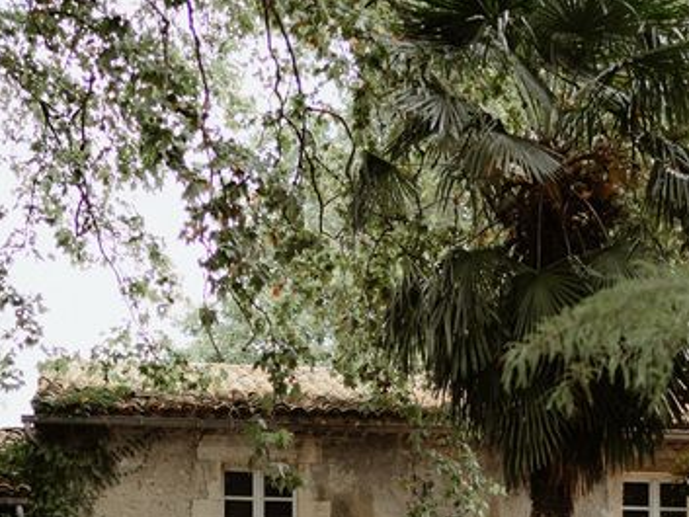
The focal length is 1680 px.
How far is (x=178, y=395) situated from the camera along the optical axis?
1415cm

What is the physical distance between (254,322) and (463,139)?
2.01 metres

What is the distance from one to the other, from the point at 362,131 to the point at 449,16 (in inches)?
68.2

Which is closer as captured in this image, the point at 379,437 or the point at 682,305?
the point at 682,305

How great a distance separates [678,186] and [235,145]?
11.2 feet

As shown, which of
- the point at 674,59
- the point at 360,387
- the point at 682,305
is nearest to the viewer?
the point at 682,305

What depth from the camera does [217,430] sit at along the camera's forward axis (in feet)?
48.2

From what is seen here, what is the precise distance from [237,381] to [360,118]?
258 inches

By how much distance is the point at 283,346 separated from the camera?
31.7ft

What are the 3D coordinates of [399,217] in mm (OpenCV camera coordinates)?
(345, -259, 10593)

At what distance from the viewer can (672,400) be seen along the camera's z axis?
11028 mm

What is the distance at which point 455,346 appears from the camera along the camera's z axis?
11143 mm

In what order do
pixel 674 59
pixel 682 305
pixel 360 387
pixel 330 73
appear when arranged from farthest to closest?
1. pixel 360 387
2. pixel 674 59
3. pixel 330 73
4. pixel 682 305

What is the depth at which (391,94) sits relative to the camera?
10.1 metres

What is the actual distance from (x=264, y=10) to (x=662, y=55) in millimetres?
3099

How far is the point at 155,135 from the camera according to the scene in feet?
28.1

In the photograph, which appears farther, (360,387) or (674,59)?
(360,387)

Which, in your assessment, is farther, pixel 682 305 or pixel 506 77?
pixel 506 77

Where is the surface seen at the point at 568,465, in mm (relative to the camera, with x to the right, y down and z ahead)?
(1488, 1372, 11110)

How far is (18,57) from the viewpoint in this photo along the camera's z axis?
998 cm

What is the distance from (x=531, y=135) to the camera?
12.2 metres

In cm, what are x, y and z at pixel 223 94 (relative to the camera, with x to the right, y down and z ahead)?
(-90, -122, 1247)

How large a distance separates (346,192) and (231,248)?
259 centimetres
